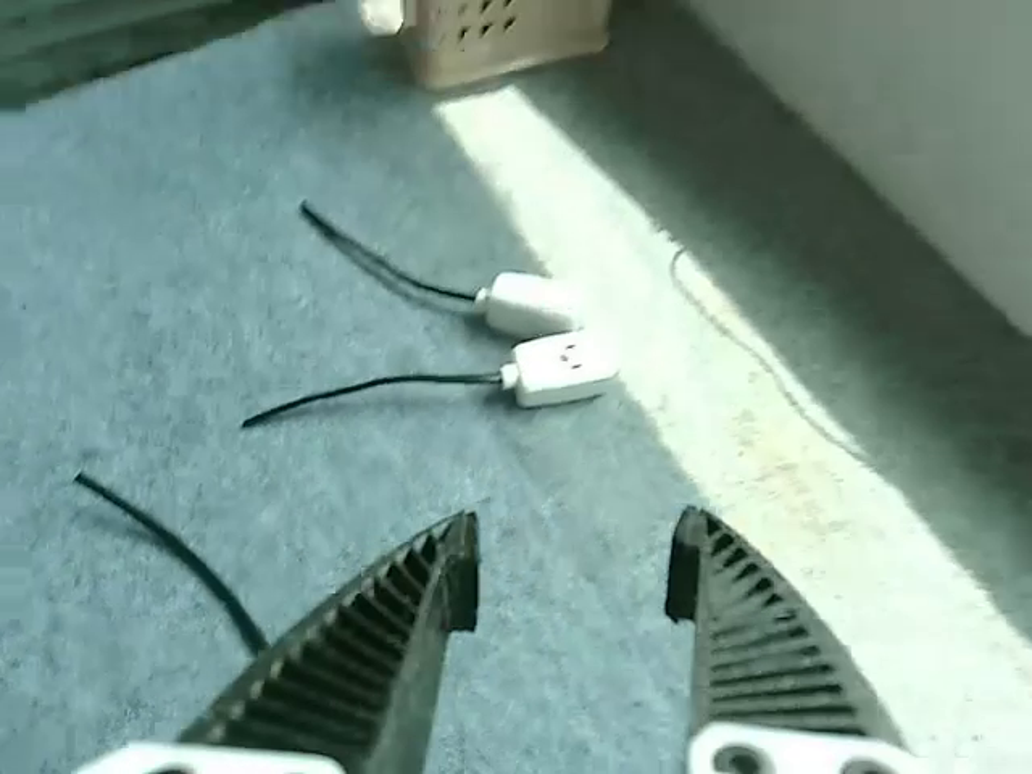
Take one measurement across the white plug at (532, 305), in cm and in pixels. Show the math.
True size ~ 5.5 cm
Endpoints: (474, 305), (578, 305)
Apparent size = 578 - 474 = 104 px
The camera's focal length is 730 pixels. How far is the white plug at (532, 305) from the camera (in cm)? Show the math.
Depth = focal length * true size / apparent size = 730 * 5.5 / 104 = 38.6 cm
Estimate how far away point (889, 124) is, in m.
0.423
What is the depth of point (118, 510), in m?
0.333
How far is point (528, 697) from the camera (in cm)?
30.7
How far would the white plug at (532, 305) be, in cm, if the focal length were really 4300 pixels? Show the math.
Depth = focal length * true size / apparent size = 4300 * 5.5 / 104 = 227.4 cm
